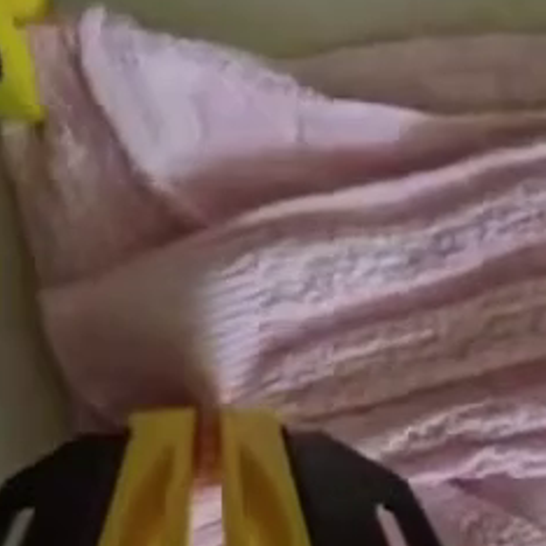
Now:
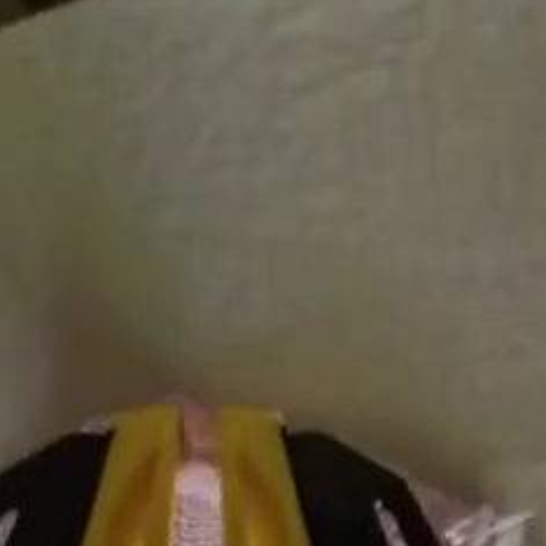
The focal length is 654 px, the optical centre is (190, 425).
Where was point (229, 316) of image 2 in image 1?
out of view
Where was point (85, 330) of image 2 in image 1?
out of view
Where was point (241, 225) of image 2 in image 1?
out of view
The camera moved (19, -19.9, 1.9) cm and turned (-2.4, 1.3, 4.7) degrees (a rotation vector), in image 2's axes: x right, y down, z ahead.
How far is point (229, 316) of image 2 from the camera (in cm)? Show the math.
Same point in image 1: out of view, so can't triangulate
Depth ≈ 17.6 cm
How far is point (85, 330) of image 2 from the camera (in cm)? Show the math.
Same point in image 1: out of view, so can't triangulate
Depth ≈ 18.2 cm
